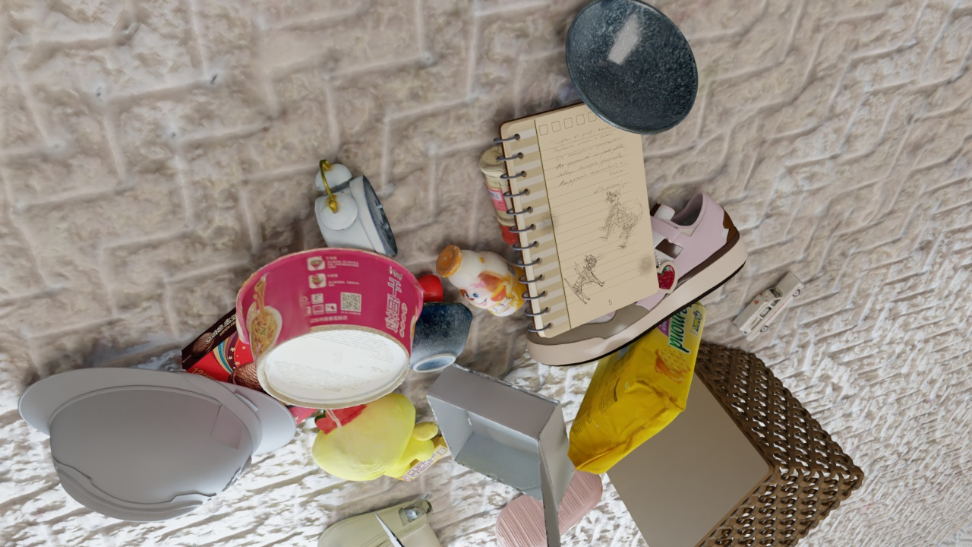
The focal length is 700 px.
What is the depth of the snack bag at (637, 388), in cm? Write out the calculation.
Opposite edges: (700, 303), (576, 468)
True span ≈ 25.2 cm
Span in the image = √((700 - 576)² + (468 - 303)²) = 206 px
Depth = focal length × true span / span in the image = 700 × 25.2 / 206 = 85.6 cm
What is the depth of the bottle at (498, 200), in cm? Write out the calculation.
Opposite edges: (491, 145), (510, 246)
True span ≈ 10.7 cm
Span in the image = √((510 - 491)² + (246 - 145)²) = 103 px
Depth = focal length × true span / span in the image = 700 × 10.7 / 103 = 72.7 cm
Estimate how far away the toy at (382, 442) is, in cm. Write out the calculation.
Opposite edges: (313, 460), (436, 424)
True span ≈ 15.9 cm
Span in the image = √((436 - 313)² + (460 - 424)²) = 128 px
Depth = focal length × true span / span in the image = 700 × 15.9 / 128 = 87.0 cm
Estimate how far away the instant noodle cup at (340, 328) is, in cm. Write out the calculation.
Opposite edges: (236, 311), (421, 311)
True span ≈ 17.5 cm
Span in the image = 421 - 236 = 185 px
Depth = focal length × true span / span in the image = 700 × 17.5 / 185 = 66.2 cm
